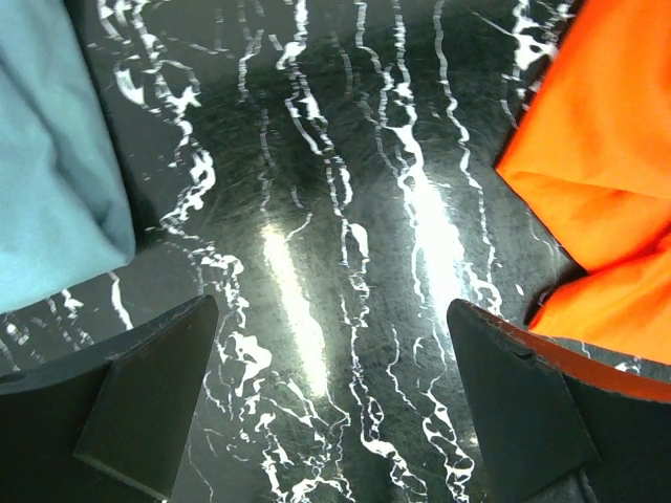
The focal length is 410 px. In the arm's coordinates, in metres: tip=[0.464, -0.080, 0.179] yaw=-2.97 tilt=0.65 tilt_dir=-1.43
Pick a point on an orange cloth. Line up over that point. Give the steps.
Orange cloth: at (588, 156)
Spot straight below the gripper: (330, 234)
Gap right in the picture: about 0.173 m
Gap up in the picture: about 0.059 m
Picture right, in the arm's axes = (cos(yaw), sin(yaw)) = (cos(-2.97), sin(-2.97)) = (-0.985, -0.171)
Picture up, in the arm's axes = (-sin(yaw), cos(yaw)) = (0.171, -0.985)
Move = gap right * picture right + gap up * picture up = 0.173 * (-0.985, -0.171) + 0.059 * (0.171, -0.985) = (-0.160, -0.088) m
Goal = tip + move = (0.464, -0.080) + (-0.160, -0.088) = (0.304, -0.168) m
Length of the move = sqrt((-0.160)^2 + (-0.088)^2) = 0.183 m
Already lined up (within 0.02 m)? 0.183 >= 0.02, so no
